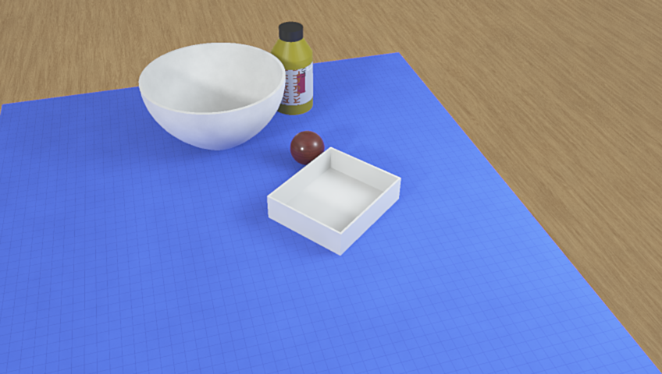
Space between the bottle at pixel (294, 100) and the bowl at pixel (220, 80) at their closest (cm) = 0.5
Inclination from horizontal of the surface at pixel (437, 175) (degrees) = 0
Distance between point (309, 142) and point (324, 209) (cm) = 8.4
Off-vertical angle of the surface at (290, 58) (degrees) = 30
